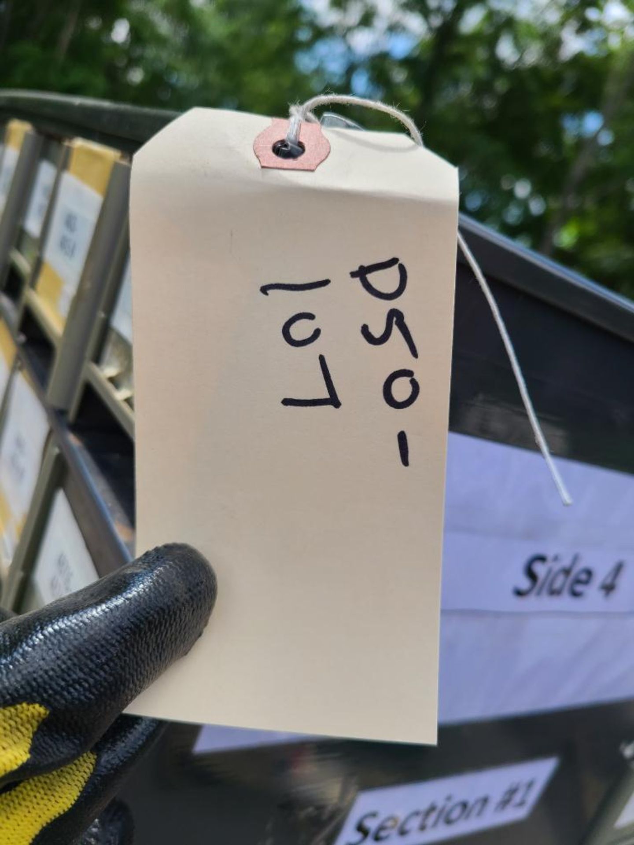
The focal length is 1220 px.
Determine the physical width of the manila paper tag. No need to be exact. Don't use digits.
fifty-nine millimetres
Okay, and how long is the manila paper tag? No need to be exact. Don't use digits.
one hundred nineteen millimetres
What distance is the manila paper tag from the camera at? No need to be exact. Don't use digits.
two hundred thirty-six millimetres
